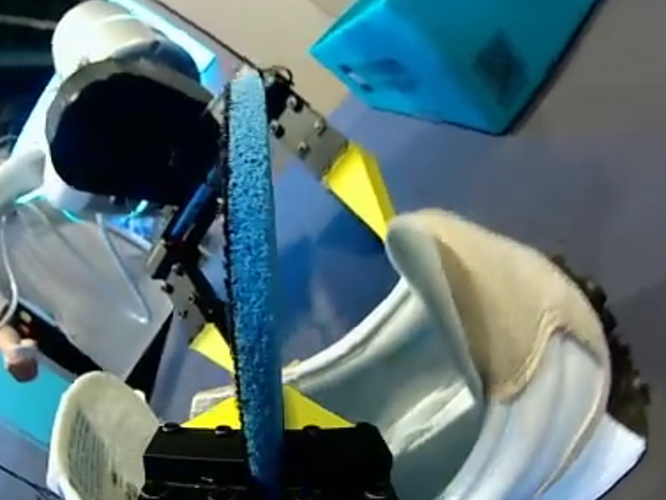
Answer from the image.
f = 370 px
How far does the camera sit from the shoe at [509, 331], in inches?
2.6
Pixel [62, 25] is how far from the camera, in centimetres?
23.4
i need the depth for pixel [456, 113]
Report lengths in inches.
12.4
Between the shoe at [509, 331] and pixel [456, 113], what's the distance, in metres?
0.298
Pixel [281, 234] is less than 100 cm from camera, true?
Yes
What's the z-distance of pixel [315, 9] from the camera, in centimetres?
182.2
